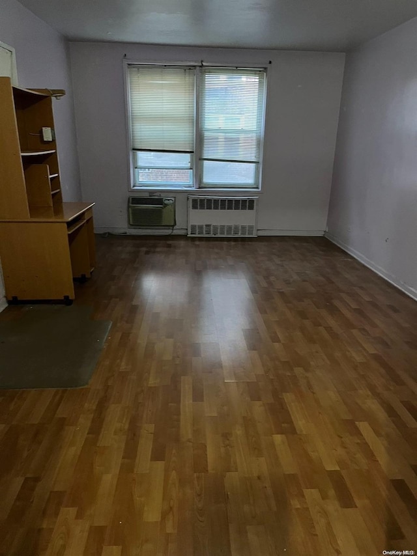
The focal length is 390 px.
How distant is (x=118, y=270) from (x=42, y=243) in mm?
1250

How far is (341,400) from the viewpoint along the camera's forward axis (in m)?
2.43

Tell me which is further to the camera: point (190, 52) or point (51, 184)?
point (190, 52)

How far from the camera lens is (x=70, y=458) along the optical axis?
6.41 feet

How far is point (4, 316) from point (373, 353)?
310 cm

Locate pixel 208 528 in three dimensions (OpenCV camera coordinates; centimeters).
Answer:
(0, 104, 162)

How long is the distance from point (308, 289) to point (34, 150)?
10.2 ft

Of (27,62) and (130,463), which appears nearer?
(130,463)

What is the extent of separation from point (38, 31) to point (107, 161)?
6.46 feet

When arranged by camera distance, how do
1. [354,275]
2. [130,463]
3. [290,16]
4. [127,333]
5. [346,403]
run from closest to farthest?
[130,463], [346,403], [127,333], [290,16], [354,275]

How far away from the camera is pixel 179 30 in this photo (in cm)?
463

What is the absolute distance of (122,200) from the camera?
617cm

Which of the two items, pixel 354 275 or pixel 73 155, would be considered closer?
pixel 354 275

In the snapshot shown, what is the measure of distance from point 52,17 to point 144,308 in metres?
3.37

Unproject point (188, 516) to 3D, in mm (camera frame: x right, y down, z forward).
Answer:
(-85, 1025, 1670)

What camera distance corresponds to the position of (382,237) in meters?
4.68

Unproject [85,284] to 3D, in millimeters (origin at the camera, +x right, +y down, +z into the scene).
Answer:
(-1337, 67, 4215)

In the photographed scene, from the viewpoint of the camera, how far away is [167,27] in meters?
4.50

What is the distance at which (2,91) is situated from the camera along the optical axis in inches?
120

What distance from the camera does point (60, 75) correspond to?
5078 millimetres

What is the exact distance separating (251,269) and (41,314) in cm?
248

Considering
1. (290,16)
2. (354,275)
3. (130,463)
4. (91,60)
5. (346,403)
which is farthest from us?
(91,60)

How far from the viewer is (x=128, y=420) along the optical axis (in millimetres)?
2223
